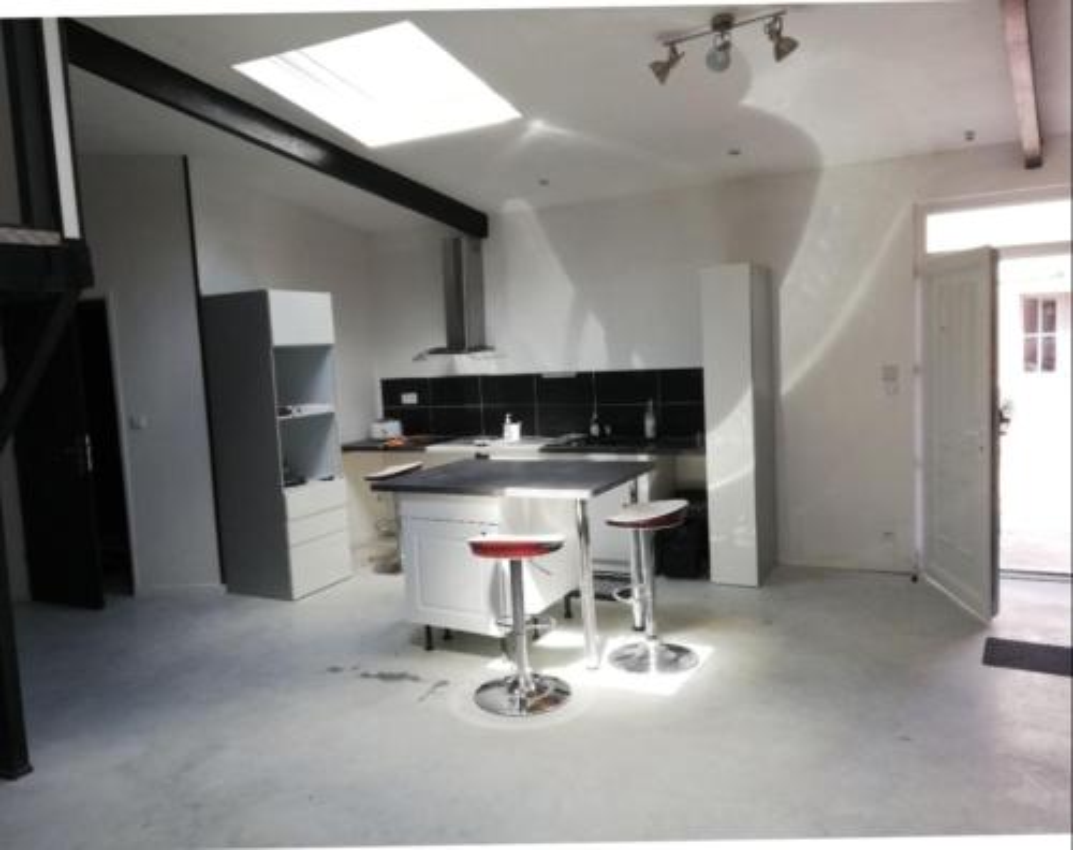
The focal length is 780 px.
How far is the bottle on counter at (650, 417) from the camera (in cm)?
507.4
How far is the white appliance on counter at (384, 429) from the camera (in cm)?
581.4
